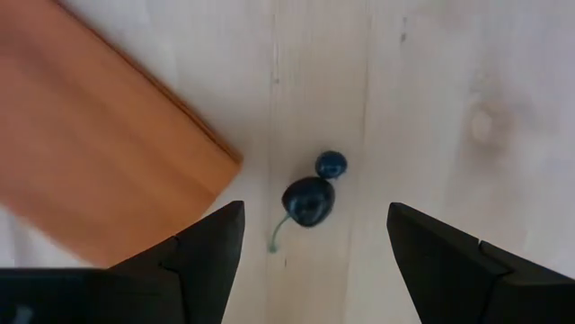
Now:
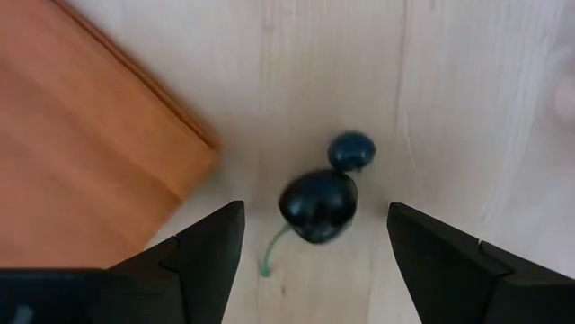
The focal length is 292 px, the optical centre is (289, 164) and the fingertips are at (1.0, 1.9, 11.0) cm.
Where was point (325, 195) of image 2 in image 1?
[313, 195]
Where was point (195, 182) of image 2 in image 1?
[225, 185]
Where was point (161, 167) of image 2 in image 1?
[202, 175]
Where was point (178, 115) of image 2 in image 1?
[214, 140]
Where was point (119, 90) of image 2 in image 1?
[175, 124]
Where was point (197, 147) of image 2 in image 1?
[227, 162]
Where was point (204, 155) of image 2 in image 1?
[231, 168]
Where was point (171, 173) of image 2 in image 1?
[208, 179]
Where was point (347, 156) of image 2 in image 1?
[328, 168]
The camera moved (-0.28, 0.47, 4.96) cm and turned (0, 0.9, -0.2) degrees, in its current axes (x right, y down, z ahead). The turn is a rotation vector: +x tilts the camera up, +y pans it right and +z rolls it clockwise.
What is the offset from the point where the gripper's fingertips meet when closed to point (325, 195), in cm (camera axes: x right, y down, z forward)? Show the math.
Match in image 1: (313, 195)
Lens distortion: small
Without the rotation = (313, 195) rotated by (0, -0.9, 0.2) degrees = (308, 195)
Disparity in x = 308 - 325 = -17 px
Pixels from centre = 308 - 289 = 19 px
Depth = (focal length * move right - pixels from centre * move ahead) / disparity = (292 * (-0.28) - 19 * 4.96) / (-17) = (-81.76 - 94.24) / (-17) = -176 / (-17) = 10.4 cm
Right of the camera = (x - centre x) * depth / focal length = (325 - 289) * 10.4 / 292 = 1.3 cm
Down from the camera = (y - centre y) * depth / focal length = (195 - 164) * 10.4 / 292 = 1.1 cm
Offset = (right, down, depth) - fingertips = (1.3, 1.1, 10.4) - (1.0, 1.9, 11.0) = (0.3, -0.8, -0.6) cm
Between the fingers? yes
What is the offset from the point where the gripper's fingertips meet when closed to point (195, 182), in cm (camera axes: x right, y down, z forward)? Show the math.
Match in image 1: (225, 185)
Lens distortion: small
Without the rotation = (225, 185) rotated by (0, -0.9, 0.2) degrees = (220, 185)
Disparity in x = 220 - 195 = 25 px
Pixels from centre = 220 - 289 = -69 px
Depth = (focal length * move right - pixels from centre * move ahead) / disparity = (292 * (-0.28) - (-69) * 4.96) / 25 = (-81.76 - (-342.24)) / 25 = 260.48 / 25 = 10.4 cm
Right of the camera = (x - centre x) * depth / focal length = (195 - 289) * 10.4 / 292 = -3.3 cm
Down from the camera = (y - centre y) * depth / focal length = (182 - 164) * 10.4 / 292 = 0.6 cm
Offset = (right, down, depth) - fingertips = (-3.3, 0.6, 10.4) - (1.0, 1.9, 11.0) = (-4.3, -1.3, -0.6) cm
Between the fingers? maybe
